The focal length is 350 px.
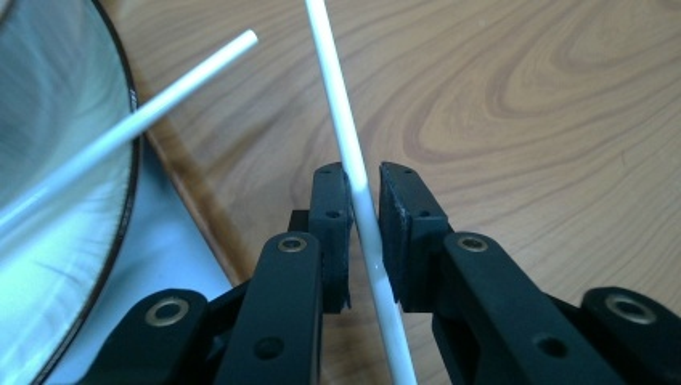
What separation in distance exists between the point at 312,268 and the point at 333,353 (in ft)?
0.200

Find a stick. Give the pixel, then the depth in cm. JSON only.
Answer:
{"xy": [358, 188], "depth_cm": 9.9}

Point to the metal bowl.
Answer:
[55,161]

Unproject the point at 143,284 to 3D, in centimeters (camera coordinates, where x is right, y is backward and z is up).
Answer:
(-6.2, -11.0, -2.9)

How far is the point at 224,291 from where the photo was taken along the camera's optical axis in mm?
115

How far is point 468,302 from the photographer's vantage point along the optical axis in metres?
0.063

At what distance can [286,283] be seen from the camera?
6.3 cm

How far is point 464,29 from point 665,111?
0.113 metres

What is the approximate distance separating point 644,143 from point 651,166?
1.1 cm

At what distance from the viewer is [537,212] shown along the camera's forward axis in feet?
0.470

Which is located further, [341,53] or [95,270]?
[341,53]

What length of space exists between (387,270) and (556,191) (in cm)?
9.9

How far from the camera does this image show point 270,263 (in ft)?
0.223

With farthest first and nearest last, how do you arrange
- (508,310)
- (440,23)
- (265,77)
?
1. (440,23)
2. (265,77)
3. (508,310)

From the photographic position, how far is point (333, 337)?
0.116m

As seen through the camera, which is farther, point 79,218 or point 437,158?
point 437,158

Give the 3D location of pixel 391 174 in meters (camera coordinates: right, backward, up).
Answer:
(0.014, -0.099, 0.005)

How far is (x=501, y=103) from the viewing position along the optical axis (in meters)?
0.153

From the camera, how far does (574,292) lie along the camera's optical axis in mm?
138
